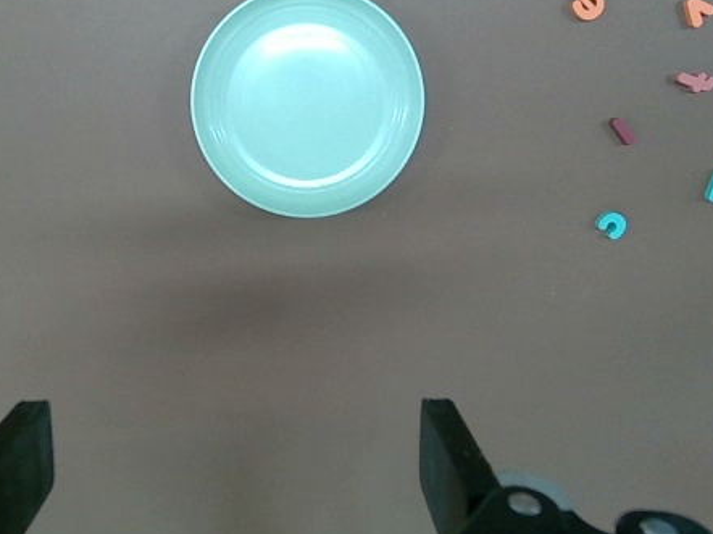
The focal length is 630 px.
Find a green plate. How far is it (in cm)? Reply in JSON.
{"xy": [307, 92], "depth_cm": 54.4}
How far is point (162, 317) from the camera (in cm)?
58.1
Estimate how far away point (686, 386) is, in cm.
59.9
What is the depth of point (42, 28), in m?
0.54
